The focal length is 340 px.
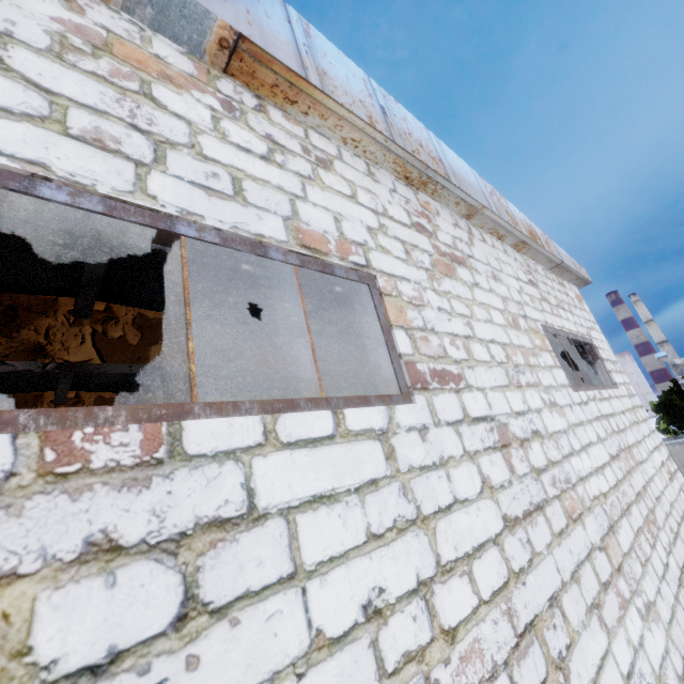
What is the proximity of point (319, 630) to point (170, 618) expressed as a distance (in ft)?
1.89

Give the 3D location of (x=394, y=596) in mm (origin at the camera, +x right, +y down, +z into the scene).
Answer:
(247, 1191, 1598)

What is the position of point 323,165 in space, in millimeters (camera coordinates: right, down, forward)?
(-160, -1516, 2932)

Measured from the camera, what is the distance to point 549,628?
2209mm

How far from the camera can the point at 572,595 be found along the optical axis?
2.54m

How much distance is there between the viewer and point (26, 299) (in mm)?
5070

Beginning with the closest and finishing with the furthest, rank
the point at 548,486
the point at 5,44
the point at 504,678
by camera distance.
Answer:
the point at 5,44 → the point at 504,678 → the point at 548,486

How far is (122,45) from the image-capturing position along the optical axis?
6.59 feet

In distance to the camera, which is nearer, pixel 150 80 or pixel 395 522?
pixel 395 522

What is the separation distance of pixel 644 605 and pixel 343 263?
4.26m

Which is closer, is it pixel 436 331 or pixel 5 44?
pixel 5 44

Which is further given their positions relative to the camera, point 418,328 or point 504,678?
point 418,328

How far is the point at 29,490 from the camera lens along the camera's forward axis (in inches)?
39.1

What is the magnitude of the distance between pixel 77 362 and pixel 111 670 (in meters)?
5.40

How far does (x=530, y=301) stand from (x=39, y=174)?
18.4ft

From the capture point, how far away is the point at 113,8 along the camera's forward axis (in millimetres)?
2102

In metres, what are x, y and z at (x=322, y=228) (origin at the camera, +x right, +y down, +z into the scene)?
(-0.15, -0.84, 2.51)

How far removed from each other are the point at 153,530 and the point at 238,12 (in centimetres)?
330

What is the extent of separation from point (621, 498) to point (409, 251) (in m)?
3.90

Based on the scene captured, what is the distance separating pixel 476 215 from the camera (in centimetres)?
486

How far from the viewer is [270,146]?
100 inches

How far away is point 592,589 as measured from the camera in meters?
2.76

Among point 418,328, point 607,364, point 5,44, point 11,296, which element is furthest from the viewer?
point 607,364
